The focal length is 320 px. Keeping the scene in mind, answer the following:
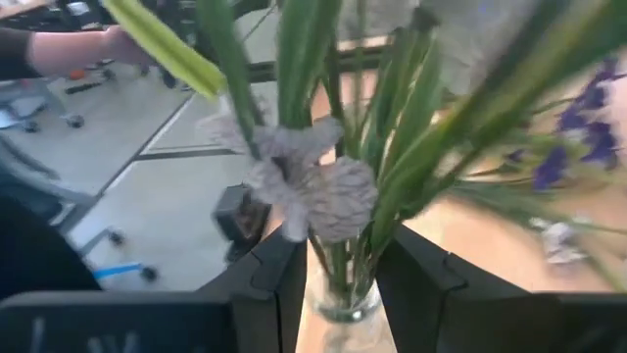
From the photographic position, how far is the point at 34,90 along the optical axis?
315.5cm

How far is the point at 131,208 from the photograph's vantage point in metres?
1.862

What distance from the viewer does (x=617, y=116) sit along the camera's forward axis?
0.390 m

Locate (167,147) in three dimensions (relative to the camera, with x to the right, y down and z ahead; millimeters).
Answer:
(-1070, -213, 2332)

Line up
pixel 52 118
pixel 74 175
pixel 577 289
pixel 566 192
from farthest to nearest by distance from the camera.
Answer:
pixel 52 118, pixel 74 175, pixel 566 192, pixel 577 289

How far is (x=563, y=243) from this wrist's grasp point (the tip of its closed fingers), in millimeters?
273

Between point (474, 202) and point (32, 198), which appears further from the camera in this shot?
point (32, 198)

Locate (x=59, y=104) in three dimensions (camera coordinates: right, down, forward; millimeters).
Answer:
(-2677, -762, 3321)

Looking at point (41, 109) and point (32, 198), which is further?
point (41, 109)

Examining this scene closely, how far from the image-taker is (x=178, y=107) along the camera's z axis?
9.349 feet

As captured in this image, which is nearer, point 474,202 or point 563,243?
point 563,243

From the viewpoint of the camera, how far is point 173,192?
1896 millimetres

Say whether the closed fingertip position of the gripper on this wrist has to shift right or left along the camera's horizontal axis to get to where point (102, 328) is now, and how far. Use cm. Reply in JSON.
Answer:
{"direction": "left", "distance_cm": 3.4}

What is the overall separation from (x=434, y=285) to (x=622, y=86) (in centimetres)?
56.7

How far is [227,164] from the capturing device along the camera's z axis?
201.3 centimetres

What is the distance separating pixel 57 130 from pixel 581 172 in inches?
151.38

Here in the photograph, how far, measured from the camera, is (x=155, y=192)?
193.7 cm

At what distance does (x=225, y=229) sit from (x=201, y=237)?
134.4cm

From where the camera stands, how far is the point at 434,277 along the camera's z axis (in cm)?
6.3

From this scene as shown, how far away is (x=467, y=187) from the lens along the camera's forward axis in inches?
13.75

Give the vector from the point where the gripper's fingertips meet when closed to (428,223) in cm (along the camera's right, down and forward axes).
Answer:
(10.9, 2.9, 21.6)

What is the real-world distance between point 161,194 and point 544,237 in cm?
197.2

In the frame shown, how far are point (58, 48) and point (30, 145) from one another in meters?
3.253

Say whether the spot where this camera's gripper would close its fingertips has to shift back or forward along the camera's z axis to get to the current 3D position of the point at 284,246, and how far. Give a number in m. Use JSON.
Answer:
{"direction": "back", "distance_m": 0.032}

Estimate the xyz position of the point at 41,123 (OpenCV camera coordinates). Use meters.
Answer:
(-2.801, -0.553, 3.248)

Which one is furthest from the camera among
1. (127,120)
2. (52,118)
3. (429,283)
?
(52,118)

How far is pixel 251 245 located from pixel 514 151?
32.5 cm
